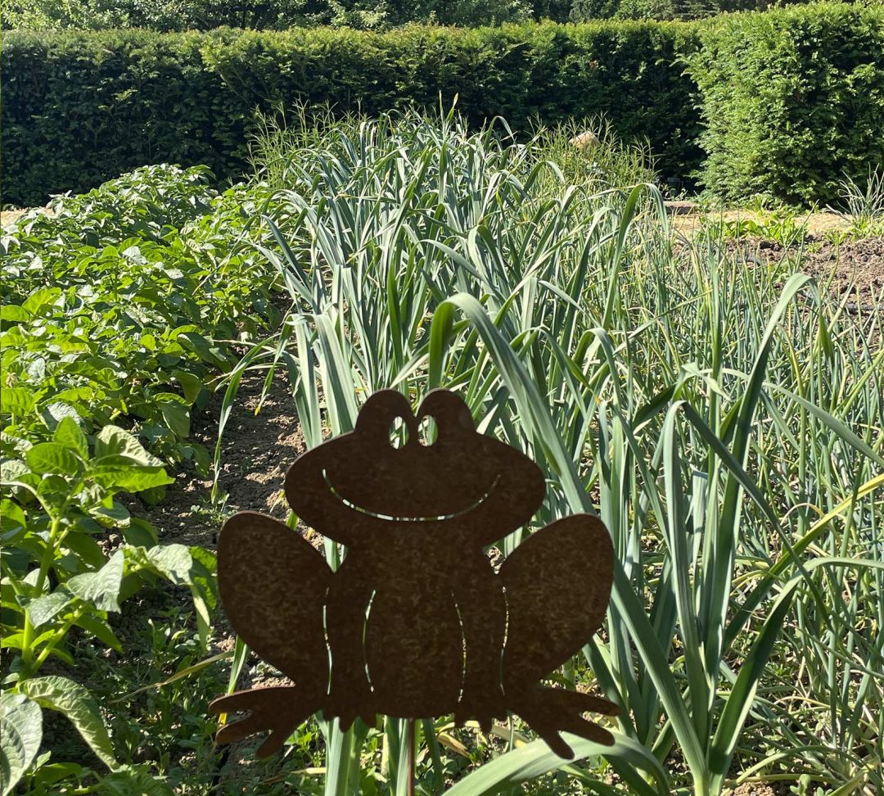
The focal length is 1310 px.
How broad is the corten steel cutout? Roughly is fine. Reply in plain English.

In reality, the corten steel cutout is 295 mm wide.

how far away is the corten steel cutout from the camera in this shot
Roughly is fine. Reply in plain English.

The range from the camera to the corten steel cutout is 993 mm.

